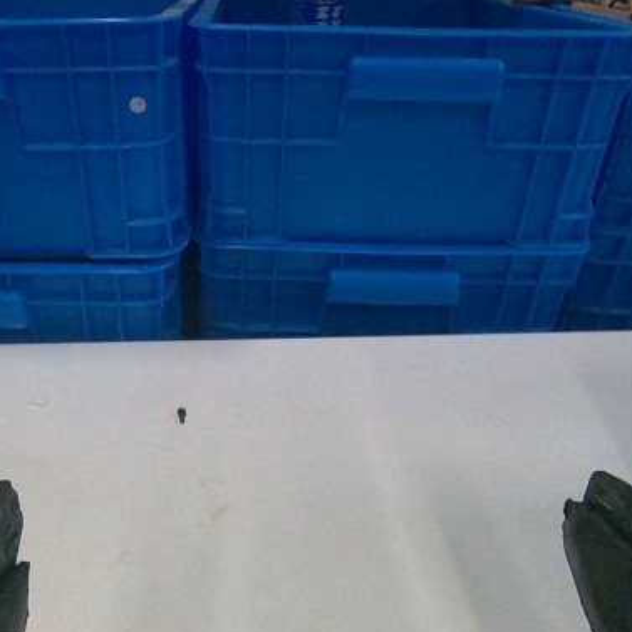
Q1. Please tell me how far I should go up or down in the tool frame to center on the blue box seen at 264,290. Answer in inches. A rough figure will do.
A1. down by 7

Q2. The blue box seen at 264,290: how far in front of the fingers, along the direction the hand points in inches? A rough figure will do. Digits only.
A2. 16

